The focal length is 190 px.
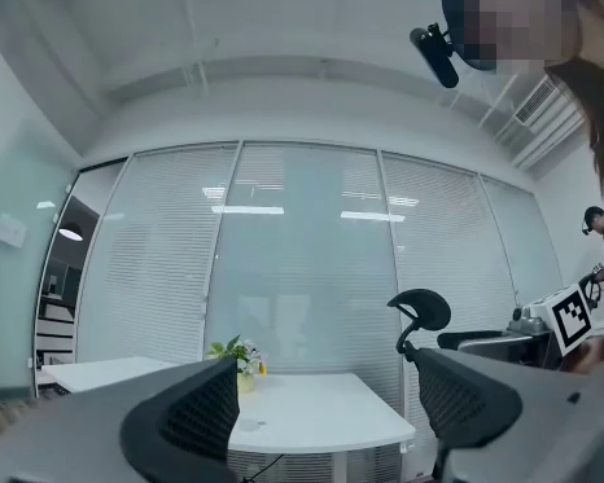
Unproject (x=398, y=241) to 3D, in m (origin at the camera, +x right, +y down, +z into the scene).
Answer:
(0.598, -0.006, 1.124)

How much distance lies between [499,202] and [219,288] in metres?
2.390

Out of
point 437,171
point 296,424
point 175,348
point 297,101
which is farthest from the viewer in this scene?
point 297,101

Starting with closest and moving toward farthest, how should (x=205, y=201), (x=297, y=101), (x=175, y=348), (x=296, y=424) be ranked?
(x=296, y=424)
(x=175, y=348)
(x=205, y=201)
(x=297, y=101)

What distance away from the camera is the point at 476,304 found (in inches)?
37.57

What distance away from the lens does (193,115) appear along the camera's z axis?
5.291 feet

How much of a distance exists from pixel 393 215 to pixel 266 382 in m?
1.194

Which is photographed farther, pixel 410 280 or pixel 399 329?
pixel 410 280

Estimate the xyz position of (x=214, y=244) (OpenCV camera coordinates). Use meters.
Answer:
(-0.513, 0.011, 1.114)

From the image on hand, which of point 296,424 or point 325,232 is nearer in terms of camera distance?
point 296,424

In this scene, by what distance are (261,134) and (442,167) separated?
1.564 meters

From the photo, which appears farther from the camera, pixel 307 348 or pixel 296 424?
pixel 307 348

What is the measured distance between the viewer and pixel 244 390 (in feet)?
1.922

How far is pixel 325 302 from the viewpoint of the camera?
3.246 feet

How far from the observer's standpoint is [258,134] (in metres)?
1.478

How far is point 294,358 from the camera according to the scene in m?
0.880

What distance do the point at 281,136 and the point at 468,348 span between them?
165.6cm

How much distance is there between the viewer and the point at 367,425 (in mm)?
354

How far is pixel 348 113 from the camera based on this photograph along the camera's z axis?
5.299ft

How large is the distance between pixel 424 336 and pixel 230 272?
3.794ft

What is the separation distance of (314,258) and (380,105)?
5.817 feet

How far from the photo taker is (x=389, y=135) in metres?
1.516

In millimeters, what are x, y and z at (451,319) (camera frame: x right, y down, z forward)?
(905, 467, 929)
